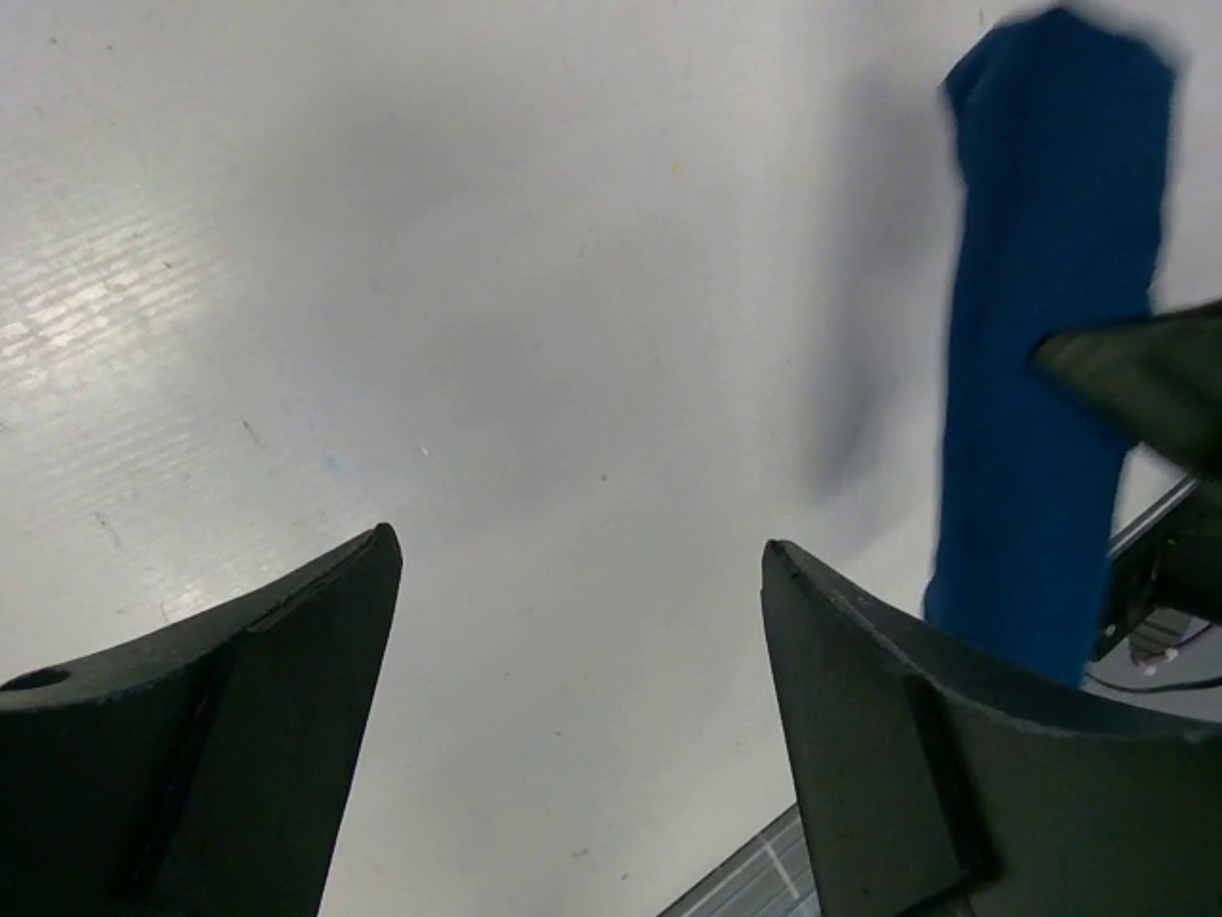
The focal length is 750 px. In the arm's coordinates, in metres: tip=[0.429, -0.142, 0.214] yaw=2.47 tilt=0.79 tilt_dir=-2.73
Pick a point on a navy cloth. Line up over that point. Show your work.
Navy cloth: at (1058, 100)
Going straight down, the gripper lands at: (399, 418)
Error right in the picture ≈ 0.227 m
Error up in the picture ≈ 0.128 m
Picture right, in the arm's axes = (cos(yaw), sin(yaw)) = (cos(2.47), sin(2.47)) = (-0.783, 0.622)
Picture up, in the arm's axes = (-sin(yaw), cos(yaw)) = (-0.622, -0.783)
Move = error right × picture right + error up × picture up = 0.227 × (-0.783, 0.622) + 0.128 × (-0.622, -0.783) = (-0.257, 0.041) m
New position = tip + move = (0.429, -0.142) + (-0.257, 0.041) = (0.172, -0.101) m
Distance to move = √((-0.257)² + 0.041²) = 0.260 m
Lined up before moving (within 0.02 m)? 0.260 ≥ 0.02, so no
